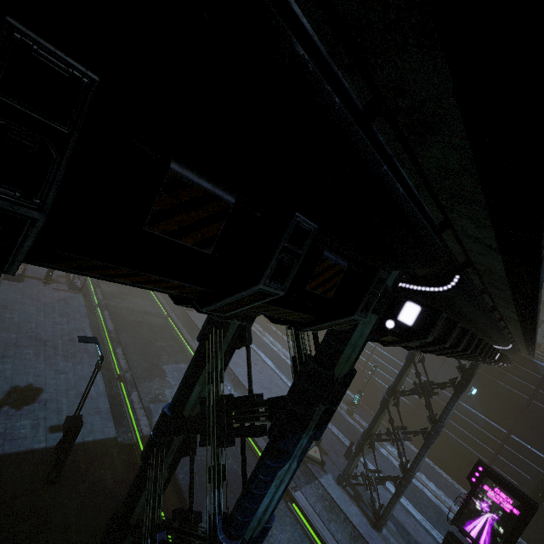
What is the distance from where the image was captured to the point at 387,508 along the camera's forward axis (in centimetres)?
1407

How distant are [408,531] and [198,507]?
11941mm

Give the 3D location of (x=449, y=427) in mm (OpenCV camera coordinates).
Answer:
(15475, 13619, 23750)

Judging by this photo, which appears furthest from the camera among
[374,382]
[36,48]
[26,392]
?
[374,382]

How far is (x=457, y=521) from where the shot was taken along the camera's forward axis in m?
12.9

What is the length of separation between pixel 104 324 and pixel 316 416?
21.8m

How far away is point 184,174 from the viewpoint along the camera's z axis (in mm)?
1324

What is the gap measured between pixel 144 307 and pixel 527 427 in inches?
1378

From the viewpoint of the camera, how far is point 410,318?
423 centimetres

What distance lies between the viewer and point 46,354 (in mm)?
15008

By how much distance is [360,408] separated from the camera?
27641 mm

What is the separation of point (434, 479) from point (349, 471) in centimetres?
1092

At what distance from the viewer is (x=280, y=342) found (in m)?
35.3

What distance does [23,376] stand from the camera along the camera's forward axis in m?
13.0

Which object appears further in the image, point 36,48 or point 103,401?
point 103,401

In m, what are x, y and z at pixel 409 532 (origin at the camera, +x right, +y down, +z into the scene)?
(7.63, 14.49, 15.12)

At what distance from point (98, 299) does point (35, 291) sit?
4644mm

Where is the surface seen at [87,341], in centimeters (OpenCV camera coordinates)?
(-578, 217, 854)

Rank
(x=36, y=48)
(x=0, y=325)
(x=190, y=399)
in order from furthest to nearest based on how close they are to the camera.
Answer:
1. (x=0, y=325)
2. (x=190, y=399)
3. (x=36, y=48)

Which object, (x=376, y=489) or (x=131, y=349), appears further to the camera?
(x=131, y=349)

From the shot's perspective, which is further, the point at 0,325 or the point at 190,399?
the point at 0,325

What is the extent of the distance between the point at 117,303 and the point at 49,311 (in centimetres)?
827

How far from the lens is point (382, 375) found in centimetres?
2855
